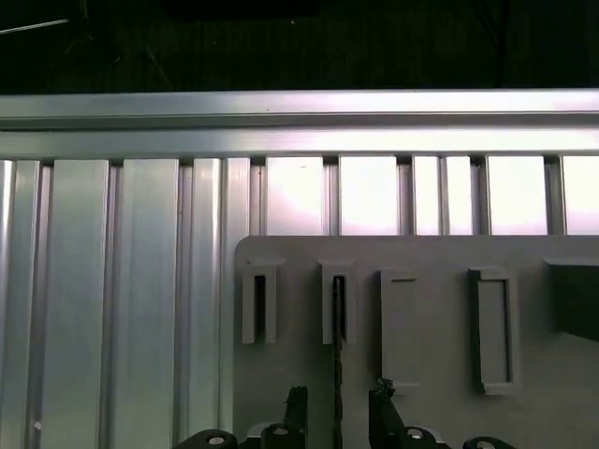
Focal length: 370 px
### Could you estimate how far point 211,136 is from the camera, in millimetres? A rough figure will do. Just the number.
199

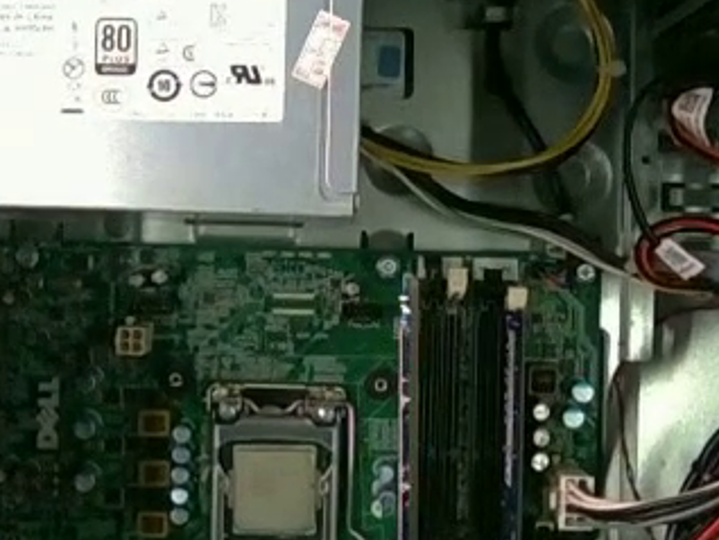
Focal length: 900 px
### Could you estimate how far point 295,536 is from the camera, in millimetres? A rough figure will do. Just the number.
328

